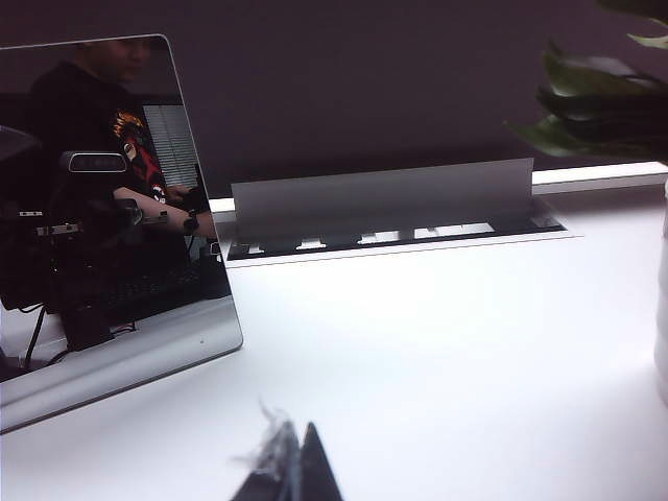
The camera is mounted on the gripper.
### Is the camera closer to the spot at (x=420, y=130) than to the spot at (x=51, y=388)?
A: Yes
B: No
B

### Depth reading at the spot at (x=472, y=26)?
A: 7.8 centimeters
B: 28.4 centimeters
C: 54.0 centimeters
D: 14.9 centimeters
C

### What is the distance between the camera and the spot at (x=36, y=238)?
A: 17.2 centimeters
B: 30.4 centimeters
B

### The spot at (x=379, y=355) — depth?
A: 36.6 centimeters
B: 24.9 centimeters
C: 16.9 centimeters
A

### How far back from the lens is the spot at (x=356, y=375)?
A: 34.9 centimeters
B: 7.3 centimeters
C: 20.7 centimeters
D: 12.3 centimeters
A

### From the camera, how far is the spot at (x=496, y=362)?
A: 35.1 centimeters
B: 58.4 centimeters
A

### what's the real distance the spot at (x=496, y=362) to the spot at (x=51, y=388)
A: 31.7 centimeters
B: 77.9 centimeters
C: 49.7 centimeters
A

